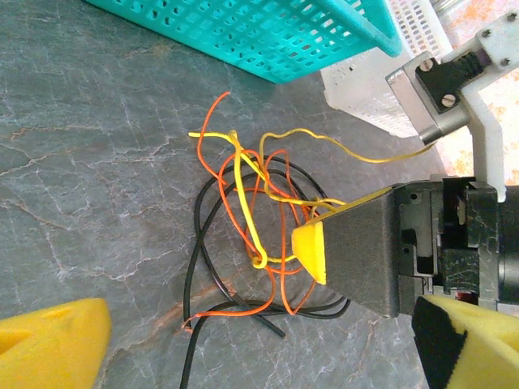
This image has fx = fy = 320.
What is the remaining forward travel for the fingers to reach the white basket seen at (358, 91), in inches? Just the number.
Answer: 11.2
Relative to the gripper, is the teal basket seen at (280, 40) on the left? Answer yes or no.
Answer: No.
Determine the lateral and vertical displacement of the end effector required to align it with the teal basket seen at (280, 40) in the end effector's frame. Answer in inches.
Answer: right: 0.6; up: 2.9
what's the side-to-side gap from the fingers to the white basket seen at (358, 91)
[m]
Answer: right: 0.103
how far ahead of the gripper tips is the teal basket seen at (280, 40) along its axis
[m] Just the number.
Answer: 0.194
